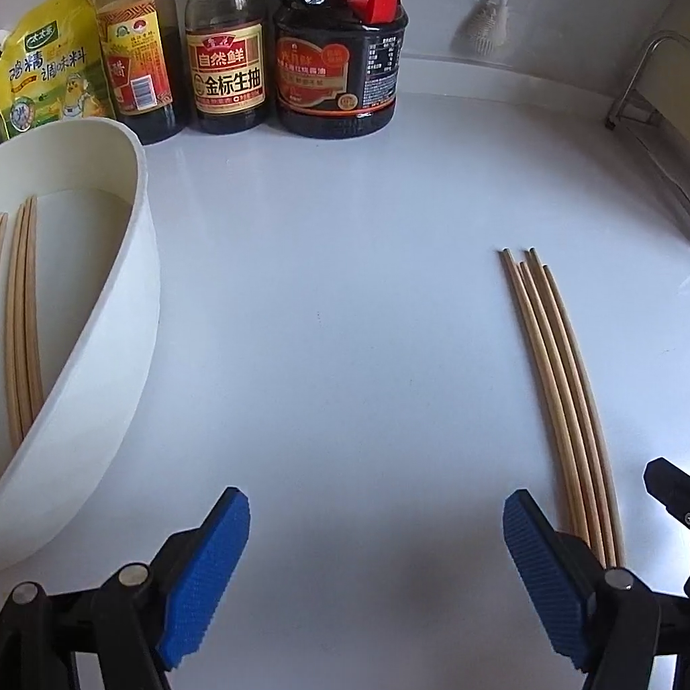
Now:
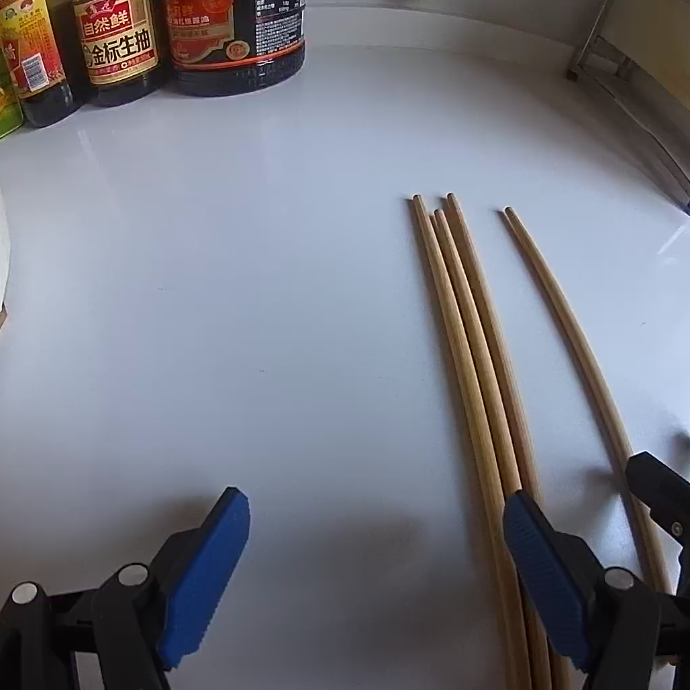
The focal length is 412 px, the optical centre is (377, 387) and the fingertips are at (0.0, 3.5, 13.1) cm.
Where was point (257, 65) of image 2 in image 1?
[360, 115]
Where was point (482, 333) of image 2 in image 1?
[562, 366]
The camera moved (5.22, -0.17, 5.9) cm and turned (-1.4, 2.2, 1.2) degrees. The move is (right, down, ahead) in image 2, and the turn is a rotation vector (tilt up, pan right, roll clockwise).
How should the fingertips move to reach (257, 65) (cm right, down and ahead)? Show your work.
Same point in image 1: (360, 115)
Lens distortion: too large to triangulate
Depth by eye ≈ 20.1 cm
Right of the camera ≈ -7.9 cm
Down from the camera ≈ -21.2 cm
Offset = (right, down, depth) - fingertips = (-7.9, -21.2, 20.1) - (0.0, 3.5, 13.1) = (-7.9, -24.7, 7.0) cm
Between the fingers? no
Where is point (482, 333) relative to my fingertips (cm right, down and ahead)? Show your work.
Same point in image 1: (562, 366)
Lens distortion: too large to triangulate
Depth by eye ≈ 15.9 cm
Right of the camera = (x - centre x) · depth / focal length = (482 - 377) · 15.9 / 412 = 4.1 cm
Down from the camera = (y - centre y) · depth / focal length = (333 - 387) · 15.9 / 412 = -2.1 cm
Offset = (right, down, depth) - fingertips = (4.1, -2.1, 15.9) - (0.0, 3.5, 13.1) = (4.1, -5.6, 2.8) cm
Between the fingers? no
